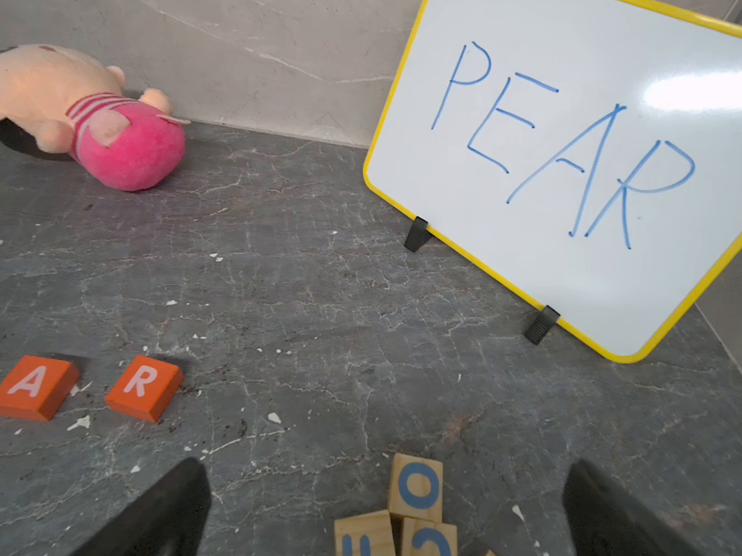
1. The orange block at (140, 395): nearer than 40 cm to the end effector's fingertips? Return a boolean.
True
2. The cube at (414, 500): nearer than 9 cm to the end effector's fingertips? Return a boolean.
False
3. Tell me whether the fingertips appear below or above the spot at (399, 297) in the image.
Below
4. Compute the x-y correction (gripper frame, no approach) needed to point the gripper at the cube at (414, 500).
1.1 cm right; 11.7 cm down
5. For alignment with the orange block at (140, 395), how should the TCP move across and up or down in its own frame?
15.4 cm left; 7.8 cm down
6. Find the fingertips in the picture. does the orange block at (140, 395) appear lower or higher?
Higher
